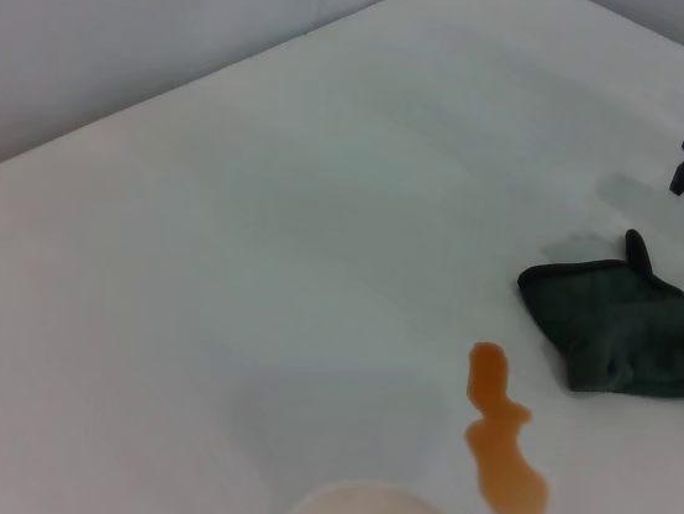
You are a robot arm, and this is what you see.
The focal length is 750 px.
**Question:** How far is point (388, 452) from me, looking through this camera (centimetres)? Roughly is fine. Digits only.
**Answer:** 35

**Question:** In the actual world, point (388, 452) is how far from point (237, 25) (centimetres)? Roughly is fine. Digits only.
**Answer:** 35

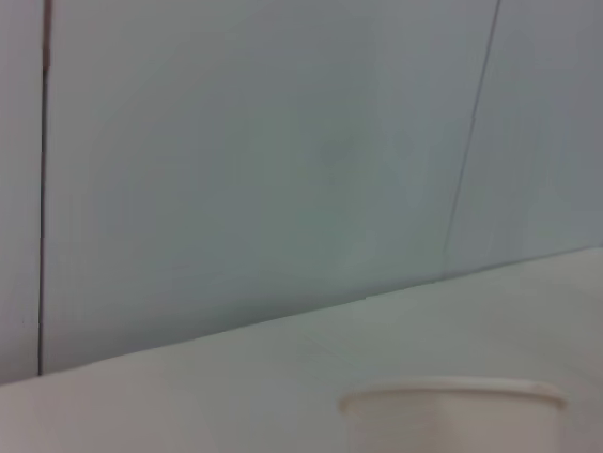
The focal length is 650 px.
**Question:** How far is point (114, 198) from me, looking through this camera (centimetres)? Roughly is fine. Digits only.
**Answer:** 41

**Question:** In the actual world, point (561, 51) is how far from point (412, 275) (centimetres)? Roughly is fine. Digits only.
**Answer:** 27

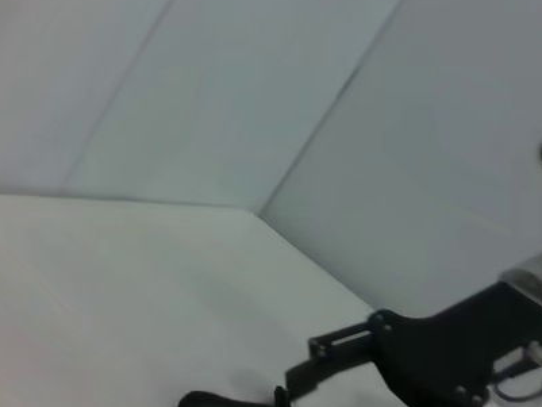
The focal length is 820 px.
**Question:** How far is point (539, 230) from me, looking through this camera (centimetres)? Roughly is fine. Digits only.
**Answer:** 89

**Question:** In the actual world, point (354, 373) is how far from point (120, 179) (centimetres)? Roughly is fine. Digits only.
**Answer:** 28

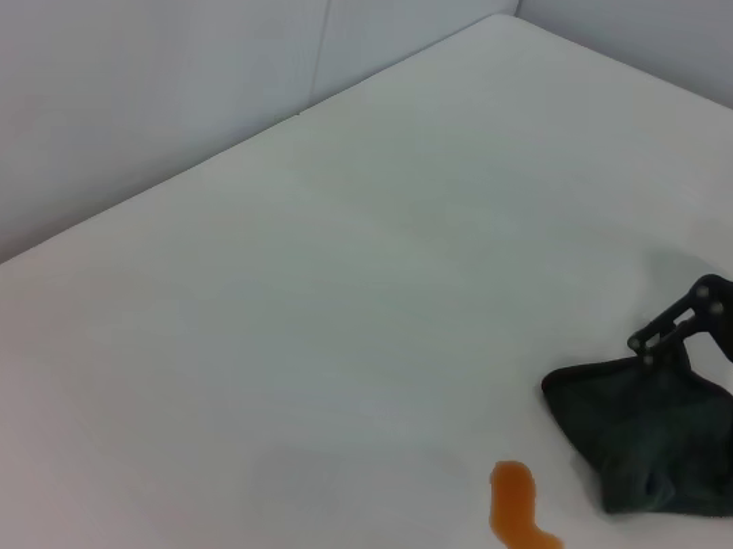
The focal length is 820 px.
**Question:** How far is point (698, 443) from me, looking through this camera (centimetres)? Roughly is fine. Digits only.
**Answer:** 44

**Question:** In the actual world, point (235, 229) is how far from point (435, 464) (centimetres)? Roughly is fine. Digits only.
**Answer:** 20

